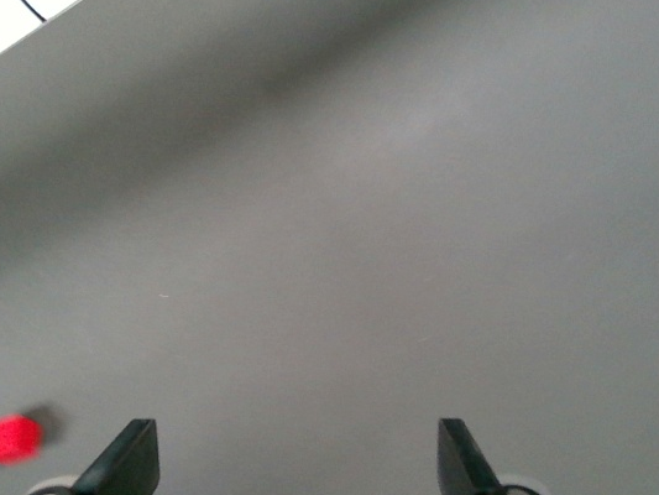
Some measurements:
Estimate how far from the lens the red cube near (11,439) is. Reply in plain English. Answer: The red cube near (11,439) has a depth from the camera of 49.1 cm.
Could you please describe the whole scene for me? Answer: The photo looks onto a mostly bare, smooth grey surface with a soft shadow running diagonally across the upper left. Two dark gripper fingers reach in from the bottom edge, and a small, blurry red object sits near the lower left corner. A bright white patch with a dark line crossing it is visible in the top left corner.
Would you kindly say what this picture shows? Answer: It shows a gripper's view of a plain grey surface, with two dark fingertips at the bottom and a small red object at the lower left.
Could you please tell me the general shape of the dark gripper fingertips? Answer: Wedge-like, with slanted edges
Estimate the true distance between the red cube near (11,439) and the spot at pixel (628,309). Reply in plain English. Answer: A string stretched from the red cube near (11,439) to the spot at pixel (628,309) would measure 69.7 cm.
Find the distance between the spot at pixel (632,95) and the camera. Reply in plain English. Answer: In camera coordinates, the spot at pixel (632,95) has a depth of 54.4 cm.
